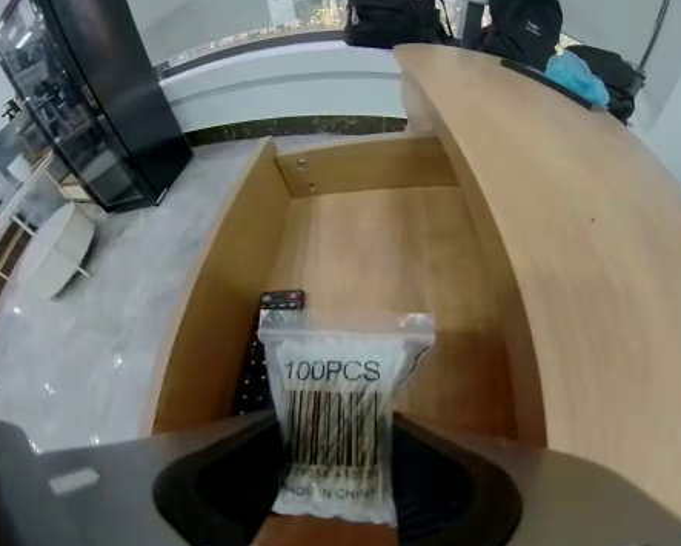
<question>From where the camera is, is the black remote at 259,365 the more distant one compared to the spot at 417,500? Reply YES or NO.</question>
<answer>YES</answer>
<question>How far back from the lens is the open wooden drawer at 372,257? A rough figure will do. Reply in plain English.</question>
<answer>Maybe 22 cm.</answer>
<question>Estimate depth: the spot at 248,188. A rough figure will do. Reply in plain English.</question>
<answer>That's 20 cm.</answer>
<question>Can you tell if the spot at 446,134 is closer to the camera than the spot at 306,408? Reply YES or NO.</question>
<answer>NO</answer>
<question>The spot at 188,259 or the spot at 512,153: which one is farther away from the camera? Reply in plain English.</question>
<answer>Probably the spot at 188,259.</answer>
